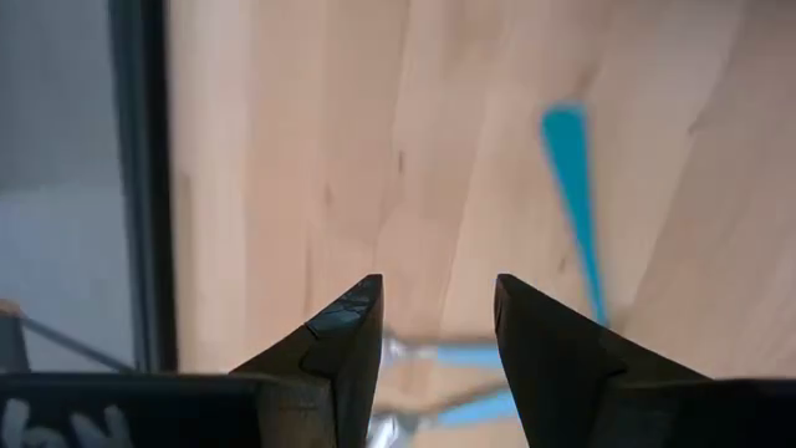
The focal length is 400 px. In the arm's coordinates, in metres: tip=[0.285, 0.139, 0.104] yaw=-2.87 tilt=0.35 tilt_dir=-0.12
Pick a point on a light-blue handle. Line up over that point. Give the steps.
Light-blue handle: pixel (565, 116)
Where the gripper would land: (490, 219)
Offset right in the image ≈ 0.034 m
Offset up in the image ≈ 0.054 m
Image right, in the arm's axes = (cos(yaw), sin(yaw)) = (cos(-2.87), sin(-2.87)) = (-0.963, -0.268)
Image up, in the arm's axes = (-sin(yaw), cos(yaw)) = (0.268, -0.963)
Move = offset right × image right + offset up × image up = 0.034 × (-0.963, -0.268) + 0.054 × (0.268, -0.963) = (-0.018, -0.061) m
New position = tip + move = (0.285, 0.139) + (-0.018, -0.061) = (0.267, 0.078) m
Length of the move = √((-0.018)² + (-0.061)²) = 0.064 m
Lined up already (within 0.02 m)? 0.064 ≥ 0.02, so no
